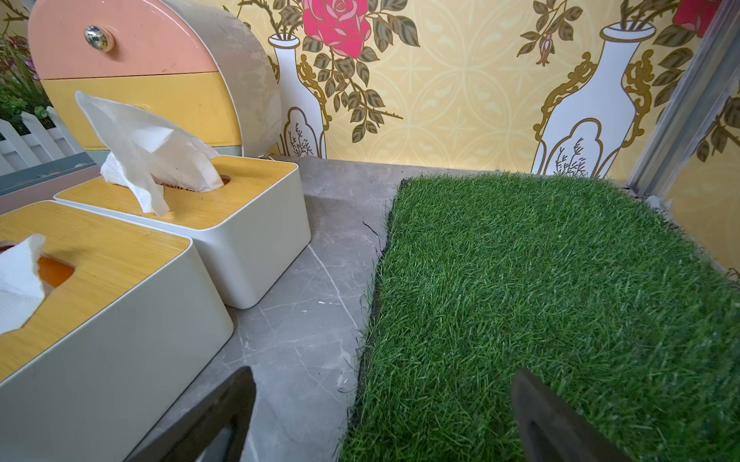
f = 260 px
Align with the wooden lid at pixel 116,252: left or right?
left
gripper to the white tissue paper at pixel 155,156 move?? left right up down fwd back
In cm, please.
left 18.5, up 4.4, forward 15.2
